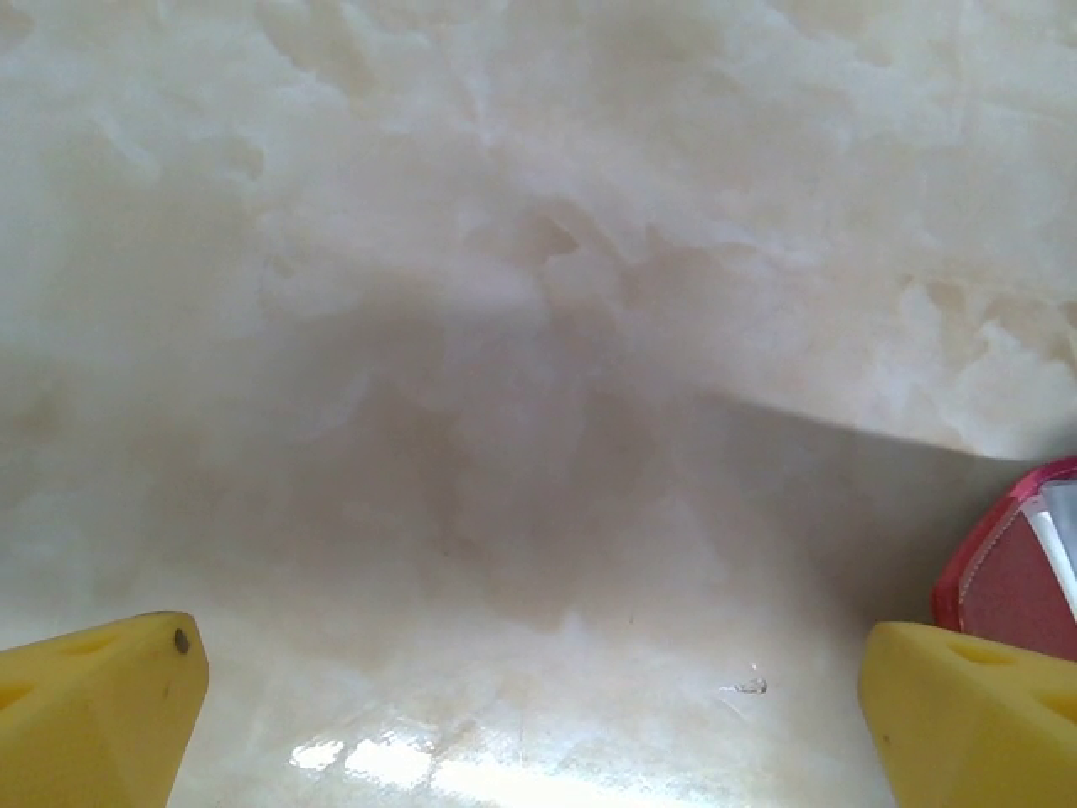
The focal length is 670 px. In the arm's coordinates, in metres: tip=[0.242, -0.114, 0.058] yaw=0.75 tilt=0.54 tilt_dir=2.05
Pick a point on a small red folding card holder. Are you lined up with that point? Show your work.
Small red folding card holder: pixel (997, 593)
Where the gripper would land: (496, 584)
Gap right in the picture ~ 0.106 m
Gap up in the picture ~ 0.000 m
Picture right, in the arm's axes = (cos(yaw), sin(yaw)) = (cos(0.75), sin(0.75)) = (0.732, 0.682)
Picture up, in the arm's axes = (-sin(yaw), cos(yaw)) = (-0.682, 0.732)
Move = gap right * picture right + gap up * picture up = 0.106 * (0.732, 0.682) + 0.000 * (-0.682, 0.732) = (0.078, 0.072) m
Goal = tip + move = (0.242, -0.114) + (0.078, 0.072) = (0.320, -0.042) m
Distance to move = sqrt(0.078**2 + 0.072**2) = 0.106 m
Lined up (within 0.02 m)? 0.106 >= 0.02, so no
